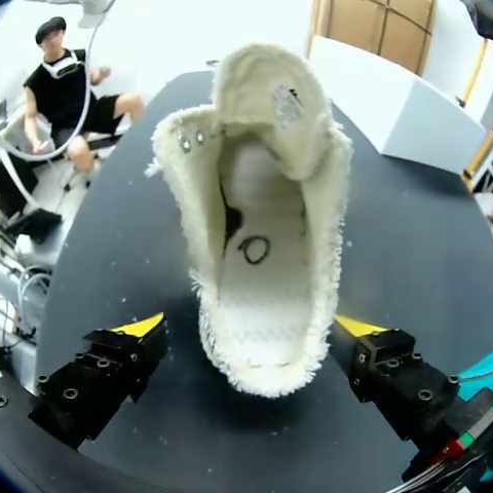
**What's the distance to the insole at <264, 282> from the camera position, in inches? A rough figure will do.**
6

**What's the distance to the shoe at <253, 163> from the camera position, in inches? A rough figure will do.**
9

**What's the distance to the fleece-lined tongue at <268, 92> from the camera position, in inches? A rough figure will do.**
5

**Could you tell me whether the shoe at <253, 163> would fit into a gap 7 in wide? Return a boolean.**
True

